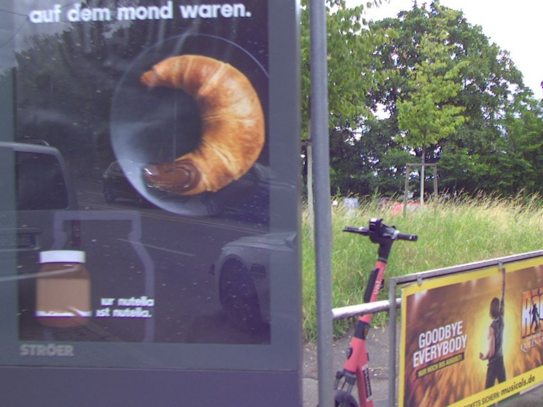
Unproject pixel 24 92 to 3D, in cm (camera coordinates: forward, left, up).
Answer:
(259, 110, 48)

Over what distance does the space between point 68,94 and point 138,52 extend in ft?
1.20

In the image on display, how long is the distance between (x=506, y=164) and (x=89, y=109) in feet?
104

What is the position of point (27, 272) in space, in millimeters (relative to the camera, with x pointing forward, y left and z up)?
(2604, 1092, -303)

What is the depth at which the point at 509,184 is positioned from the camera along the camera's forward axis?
3045 centimetres

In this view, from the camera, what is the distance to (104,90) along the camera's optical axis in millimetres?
2501

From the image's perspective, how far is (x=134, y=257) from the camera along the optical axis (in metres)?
2.54

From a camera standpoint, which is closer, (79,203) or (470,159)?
(79,203)

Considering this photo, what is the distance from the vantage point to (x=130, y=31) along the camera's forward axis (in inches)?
98.7

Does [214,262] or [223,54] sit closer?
[223,54]

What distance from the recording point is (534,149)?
102ft

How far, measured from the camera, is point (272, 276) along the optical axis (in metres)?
5.47

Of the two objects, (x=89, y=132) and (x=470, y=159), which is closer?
(x=89, y=132)

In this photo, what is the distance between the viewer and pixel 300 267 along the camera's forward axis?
5.67 metres

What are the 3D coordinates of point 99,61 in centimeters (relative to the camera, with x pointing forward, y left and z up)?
(251, 75, 60)

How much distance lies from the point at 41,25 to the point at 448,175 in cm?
3121

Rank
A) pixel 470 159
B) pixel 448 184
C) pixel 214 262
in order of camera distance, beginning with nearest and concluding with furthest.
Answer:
pixel 214 262
pixel 470 159
pixel 448 184

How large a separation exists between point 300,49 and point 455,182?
30825 mm

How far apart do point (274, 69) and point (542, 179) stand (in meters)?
32.8

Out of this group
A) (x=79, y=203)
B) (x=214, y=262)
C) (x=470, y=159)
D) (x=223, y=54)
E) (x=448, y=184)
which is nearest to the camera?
(x=223, y=54)

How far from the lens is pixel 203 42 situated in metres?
2.45

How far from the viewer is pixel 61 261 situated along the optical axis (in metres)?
2.58

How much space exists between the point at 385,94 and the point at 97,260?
3943 cm
